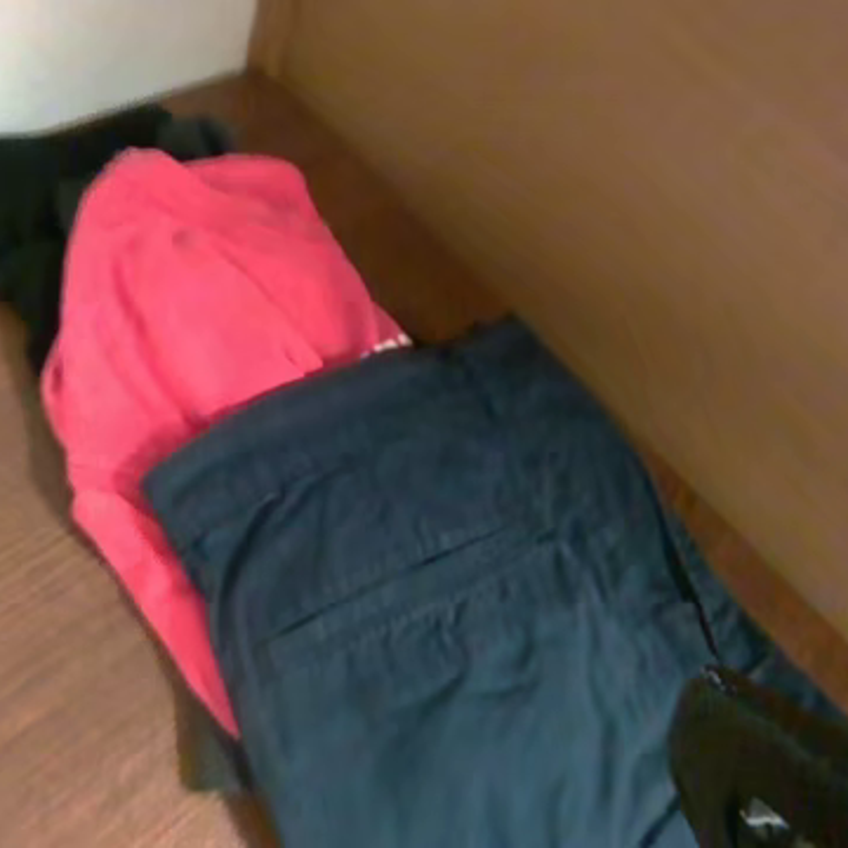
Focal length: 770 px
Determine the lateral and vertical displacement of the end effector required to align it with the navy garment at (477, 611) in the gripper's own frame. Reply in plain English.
The sideways and vertical offset from the gripper's axis to the navy garment at (477, 611) is 2.6 inches right and 5.3 inches down.
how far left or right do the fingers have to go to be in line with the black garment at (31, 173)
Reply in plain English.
The side-to-side move that centers the gripper on the black garment at (31, 173) is 6.4 inches left.
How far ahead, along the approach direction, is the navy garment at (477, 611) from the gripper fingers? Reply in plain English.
To be level with the navy garment at (477, 611), the gripper must still advance 7.3 inches.
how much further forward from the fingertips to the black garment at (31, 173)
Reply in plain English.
To be level with the black garment at (31, 173), the gripper must still advance 14.8 inches.
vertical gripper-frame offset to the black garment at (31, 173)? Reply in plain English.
In the eye-in-hand camera, the up/down gap between the gripper's aim and the black garment at (31, 173) is 0.8 inches up.
